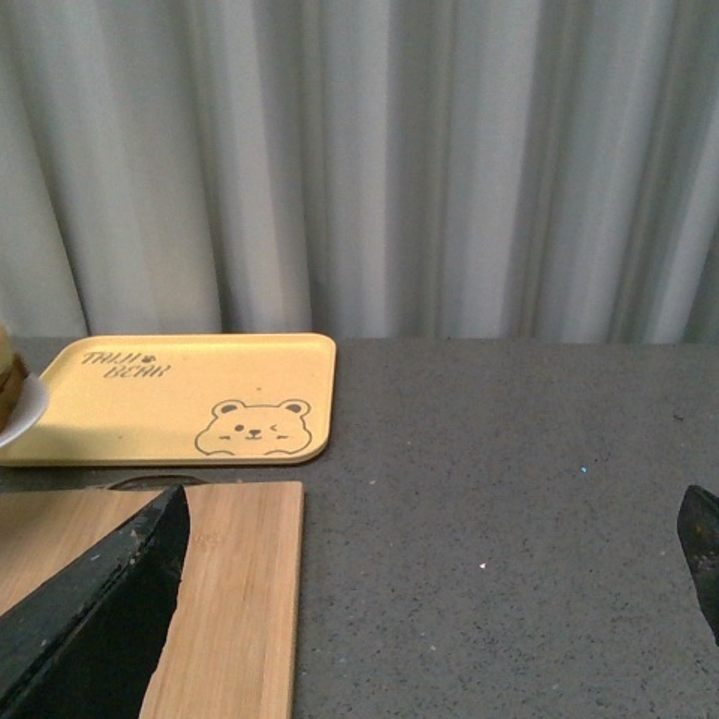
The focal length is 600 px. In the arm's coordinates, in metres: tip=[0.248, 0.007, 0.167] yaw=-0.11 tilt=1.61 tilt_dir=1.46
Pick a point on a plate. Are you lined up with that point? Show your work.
Plate: at (33, 400)
Spot straight below the gripper: below the image
Error right in the image ≈ -0.246 m
Error up in the image ≈ 0.270 m
Image right, in the arm's axes = (cos(yaw), sin(yaw)) = (cos(-0.11), sin(-0.11)) = (0.994, -0.110)
Image up, in the arm's axes = (-sin(yaw), cos(yaw)) = (0.110, 0.994)
Move = error right × image right + error up × image up = -0.246 × (0.994, -0.110) + 0.270 × (0.110, 0.994) = (-0.215, 0.295) m
Target = tip + move = (0.248, 0.007) + (-0.215, 0.295) = (0.033, 0.302) m
Distance to move = √((-0.215)² + 0.295²) = 0.365 m
Lined up (within 0.02 m)? 0.365 ≥ 0.02, so no
